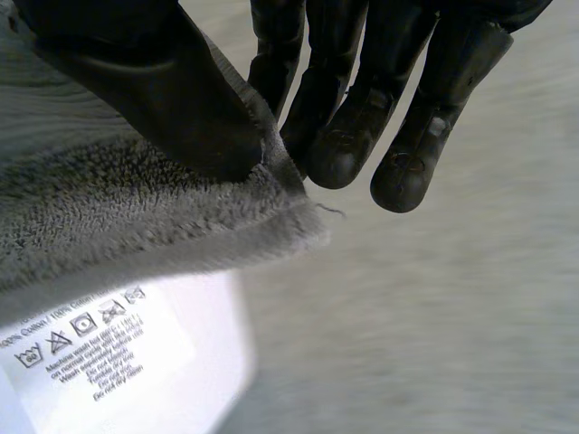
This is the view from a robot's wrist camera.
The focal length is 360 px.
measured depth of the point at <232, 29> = 0.609 m.
